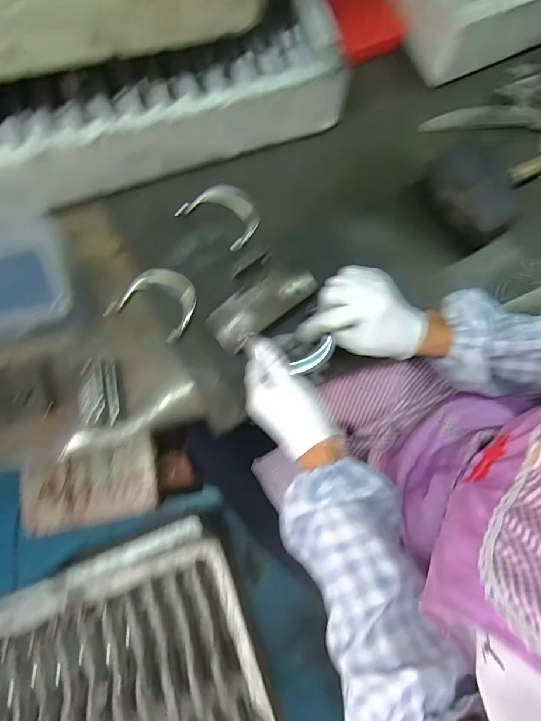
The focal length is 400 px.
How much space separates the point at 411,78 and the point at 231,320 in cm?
46.2

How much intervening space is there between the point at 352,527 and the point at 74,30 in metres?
0.495

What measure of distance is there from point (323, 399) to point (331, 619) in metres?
0.261

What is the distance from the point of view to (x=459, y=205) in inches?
18.71

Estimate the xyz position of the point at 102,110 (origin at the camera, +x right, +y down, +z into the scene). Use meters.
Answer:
(-0.187, -0.279, 0.442)

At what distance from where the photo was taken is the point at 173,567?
0.553 meters

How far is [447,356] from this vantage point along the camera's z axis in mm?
423

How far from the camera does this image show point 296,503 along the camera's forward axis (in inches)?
13.79

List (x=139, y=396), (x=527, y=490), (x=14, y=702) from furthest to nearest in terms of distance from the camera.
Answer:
1. (x=14, y=702)
2. (x=139, y=396)
3. (x=527, y=490)

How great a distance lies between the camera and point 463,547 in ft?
0.896

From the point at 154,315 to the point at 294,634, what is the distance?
106.9 cm

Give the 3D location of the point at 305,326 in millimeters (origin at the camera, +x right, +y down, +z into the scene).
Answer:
(37, -35, 413)

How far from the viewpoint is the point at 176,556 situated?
0.556 metres

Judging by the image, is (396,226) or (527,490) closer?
(527,490)

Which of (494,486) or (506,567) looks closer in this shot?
(506,567)

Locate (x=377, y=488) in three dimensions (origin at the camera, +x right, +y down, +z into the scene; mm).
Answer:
(94, 113, 350)

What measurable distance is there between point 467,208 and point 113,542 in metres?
1.273

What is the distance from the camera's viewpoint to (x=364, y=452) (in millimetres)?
518

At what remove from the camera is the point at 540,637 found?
199 mm

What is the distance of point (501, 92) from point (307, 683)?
4.489 ft

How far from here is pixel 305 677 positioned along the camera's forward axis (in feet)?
3.538

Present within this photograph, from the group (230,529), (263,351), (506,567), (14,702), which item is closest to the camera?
(506,567)
